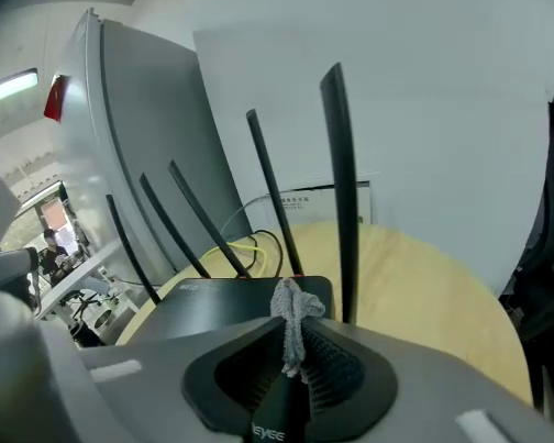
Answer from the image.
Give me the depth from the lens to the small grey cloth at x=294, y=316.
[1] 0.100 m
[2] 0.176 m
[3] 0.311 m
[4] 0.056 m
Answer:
1
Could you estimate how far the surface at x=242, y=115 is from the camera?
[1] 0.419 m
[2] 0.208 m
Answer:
1
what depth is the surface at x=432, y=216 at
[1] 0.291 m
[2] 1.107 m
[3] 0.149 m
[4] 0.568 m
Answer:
1
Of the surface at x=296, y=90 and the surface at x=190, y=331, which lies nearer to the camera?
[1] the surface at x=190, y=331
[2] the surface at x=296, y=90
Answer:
1
